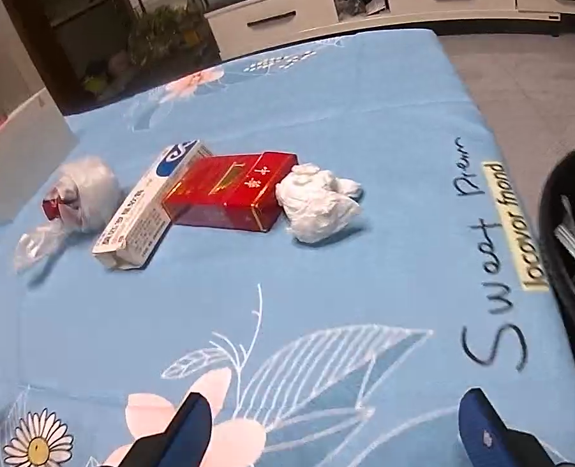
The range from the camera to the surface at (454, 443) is 5 inches.
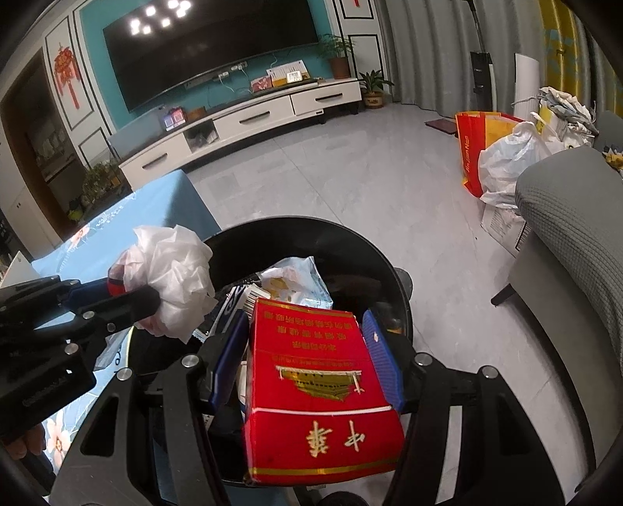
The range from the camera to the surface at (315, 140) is 59 inches.
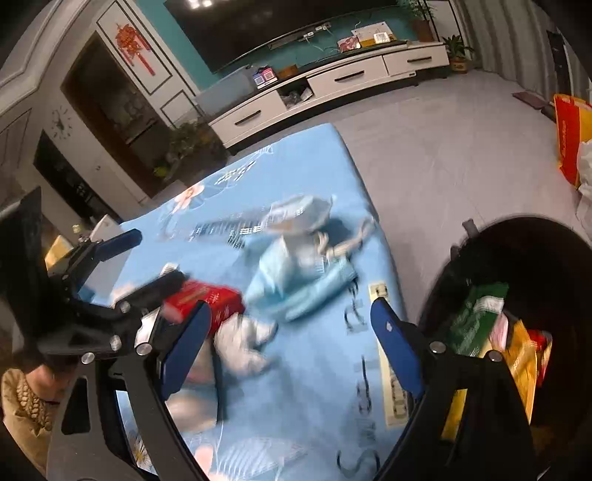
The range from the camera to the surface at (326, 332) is 6 inches.
